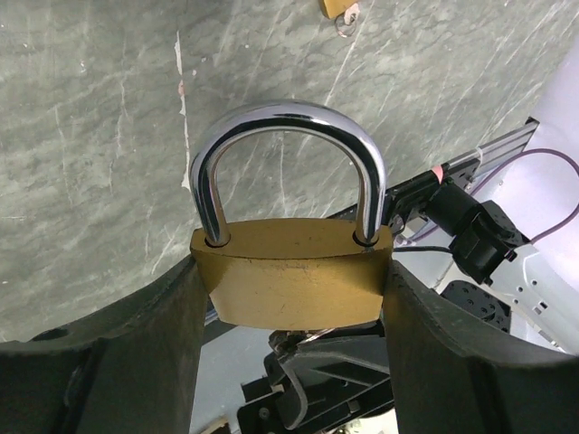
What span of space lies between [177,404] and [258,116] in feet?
0.26

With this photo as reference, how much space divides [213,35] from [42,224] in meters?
0.15

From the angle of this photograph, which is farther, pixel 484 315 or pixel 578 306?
pixel 578 306

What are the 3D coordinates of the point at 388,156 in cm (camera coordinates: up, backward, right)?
(6.7, -43.1, 11.1)

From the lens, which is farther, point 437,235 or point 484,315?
point 437,235

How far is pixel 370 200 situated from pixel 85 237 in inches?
8.54

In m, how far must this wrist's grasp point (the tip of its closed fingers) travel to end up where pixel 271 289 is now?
0.03

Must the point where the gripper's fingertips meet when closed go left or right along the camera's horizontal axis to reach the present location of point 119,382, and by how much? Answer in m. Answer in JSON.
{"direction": "left", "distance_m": 0.036}

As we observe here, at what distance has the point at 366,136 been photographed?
10.1 centimetres

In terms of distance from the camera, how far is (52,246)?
0.830ft

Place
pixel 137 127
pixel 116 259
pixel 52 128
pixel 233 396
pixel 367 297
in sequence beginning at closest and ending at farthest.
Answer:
pixel 367 297, pixel 52 128, pixel 137 127, pixel 116 259, pixel 233 396

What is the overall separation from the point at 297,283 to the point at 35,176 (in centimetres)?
17.4

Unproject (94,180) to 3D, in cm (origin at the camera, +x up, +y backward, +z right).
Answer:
(2.2, -24.0, -11.6)

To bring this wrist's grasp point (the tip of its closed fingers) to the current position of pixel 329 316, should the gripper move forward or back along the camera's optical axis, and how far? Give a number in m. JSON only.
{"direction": "back", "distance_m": 0.018}

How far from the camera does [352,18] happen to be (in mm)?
269

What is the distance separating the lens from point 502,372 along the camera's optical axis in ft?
0.17

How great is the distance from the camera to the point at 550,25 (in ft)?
1.52

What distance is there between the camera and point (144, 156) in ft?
0.82

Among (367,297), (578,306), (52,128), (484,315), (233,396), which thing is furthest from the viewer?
(233,396)

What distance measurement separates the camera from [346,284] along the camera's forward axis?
125 millimetres

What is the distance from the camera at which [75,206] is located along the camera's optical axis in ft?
0.80

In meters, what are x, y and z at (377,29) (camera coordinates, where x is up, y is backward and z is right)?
(0.144, -0.294, 0.068)

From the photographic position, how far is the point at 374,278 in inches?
5.04

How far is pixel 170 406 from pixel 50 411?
0.05 metres

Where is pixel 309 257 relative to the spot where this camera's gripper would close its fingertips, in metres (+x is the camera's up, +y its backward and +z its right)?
(0.006, 0.030, 0.002)

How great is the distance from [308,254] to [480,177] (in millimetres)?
637

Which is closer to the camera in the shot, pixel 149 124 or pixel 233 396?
pixel 149 124
